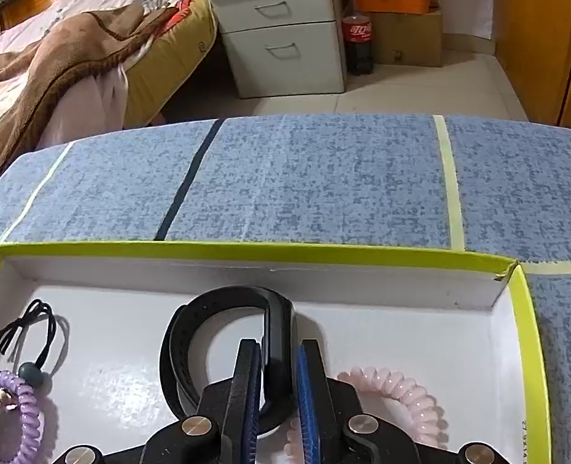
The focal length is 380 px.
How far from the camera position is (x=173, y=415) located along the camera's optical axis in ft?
0.438

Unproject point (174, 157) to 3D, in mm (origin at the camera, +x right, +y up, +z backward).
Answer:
(-75, 52, -248)

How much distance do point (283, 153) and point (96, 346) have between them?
0.151 metres

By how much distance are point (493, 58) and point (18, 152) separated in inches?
65.41

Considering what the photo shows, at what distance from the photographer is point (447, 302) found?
5.52 inches

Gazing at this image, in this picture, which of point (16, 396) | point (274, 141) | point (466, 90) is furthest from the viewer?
point (466, 90)

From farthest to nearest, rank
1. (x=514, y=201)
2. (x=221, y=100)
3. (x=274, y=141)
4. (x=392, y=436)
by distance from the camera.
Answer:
(x=221, y=100)
(x=274, y=141)
(x=514, y=201)
(x=392, y=436)

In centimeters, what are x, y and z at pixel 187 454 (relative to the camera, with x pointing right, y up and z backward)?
(-1.9, -4.3, -6.3)

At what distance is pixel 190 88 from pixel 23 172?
1258mm

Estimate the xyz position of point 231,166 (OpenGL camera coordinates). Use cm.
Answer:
(-3.3, 4.1, -22.9)

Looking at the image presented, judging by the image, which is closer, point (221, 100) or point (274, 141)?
point (274, 141)

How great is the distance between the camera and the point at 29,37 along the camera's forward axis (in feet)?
4.146

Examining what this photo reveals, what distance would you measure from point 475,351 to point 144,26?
3.769 feet

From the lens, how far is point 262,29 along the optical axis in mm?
1100

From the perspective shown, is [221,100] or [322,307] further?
[221,100]

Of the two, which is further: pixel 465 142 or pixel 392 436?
pixel 465 142

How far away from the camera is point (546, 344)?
0.125m

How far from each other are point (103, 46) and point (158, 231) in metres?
0.860

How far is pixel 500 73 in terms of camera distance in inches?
47.93

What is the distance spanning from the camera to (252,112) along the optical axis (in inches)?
49.88

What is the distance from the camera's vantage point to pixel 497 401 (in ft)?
0.376

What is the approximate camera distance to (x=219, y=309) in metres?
0.160

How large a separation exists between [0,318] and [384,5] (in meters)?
1.399
